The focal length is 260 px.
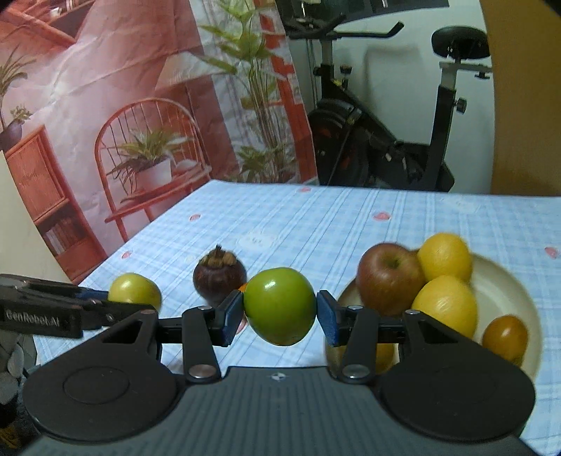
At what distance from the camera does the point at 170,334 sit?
0.080 meters

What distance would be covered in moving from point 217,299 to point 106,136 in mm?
814

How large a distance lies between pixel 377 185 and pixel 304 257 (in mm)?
1008

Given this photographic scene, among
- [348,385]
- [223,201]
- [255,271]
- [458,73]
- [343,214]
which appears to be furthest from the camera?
[458,73]

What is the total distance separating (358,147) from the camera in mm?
1116

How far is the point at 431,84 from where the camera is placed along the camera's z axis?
0.901m

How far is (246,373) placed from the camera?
0.056 m

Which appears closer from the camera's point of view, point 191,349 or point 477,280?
point 191,349

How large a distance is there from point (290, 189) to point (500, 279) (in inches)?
16.06

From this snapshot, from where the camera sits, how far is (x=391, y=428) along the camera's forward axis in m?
0.034

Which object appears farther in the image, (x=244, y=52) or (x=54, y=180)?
(x=244, y=52)

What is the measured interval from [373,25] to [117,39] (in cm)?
112.8

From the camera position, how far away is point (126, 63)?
66.9 centimetres

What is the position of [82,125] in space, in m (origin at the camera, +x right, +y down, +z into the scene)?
(-0.675, -0.364, 0.667)

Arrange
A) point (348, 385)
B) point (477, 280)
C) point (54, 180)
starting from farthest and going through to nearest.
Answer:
point (54, 180) → point (477, 280) → point (348, 385)

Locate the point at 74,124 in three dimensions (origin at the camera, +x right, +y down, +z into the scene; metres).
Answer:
(-0.703, -0.366, 0.647)

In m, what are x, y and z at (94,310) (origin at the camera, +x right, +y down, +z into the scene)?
(-0.112, 0.050, 0.126)

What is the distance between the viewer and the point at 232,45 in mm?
851

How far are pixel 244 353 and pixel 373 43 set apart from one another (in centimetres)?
140.4

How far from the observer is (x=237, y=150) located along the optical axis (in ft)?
3.406

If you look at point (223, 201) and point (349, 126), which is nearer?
point (223, 201)

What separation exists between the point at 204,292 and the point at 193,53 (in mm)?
928

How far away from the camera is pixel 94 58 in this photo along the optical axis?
592 millimetres
